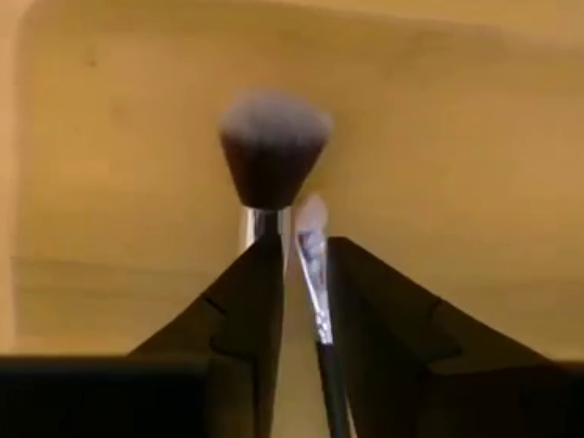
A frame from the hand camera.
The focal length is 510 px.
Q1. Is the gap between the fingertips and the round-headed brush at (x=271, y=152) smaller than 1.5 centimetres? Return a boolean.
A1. False

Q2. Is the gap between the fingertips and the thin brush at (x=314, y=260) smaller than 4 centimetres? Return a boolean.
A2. True

